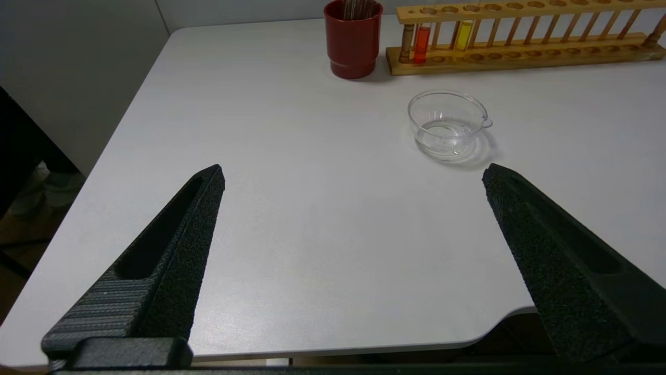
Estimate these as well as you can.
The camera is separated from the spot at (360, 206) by 35 centimetres.
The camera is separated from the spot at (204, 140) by 43 centimetres.
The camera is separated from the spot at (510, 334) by 26 centimetres.
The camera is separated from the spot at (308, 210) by 35 centimetres.
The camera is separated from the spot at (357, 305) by 28 centimetres.
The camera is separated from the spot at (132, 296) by 7 centimetres.
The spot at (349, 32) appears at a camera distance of 45 centimetres.
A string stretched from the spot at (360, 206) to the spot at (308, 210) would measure 5 centimetres.
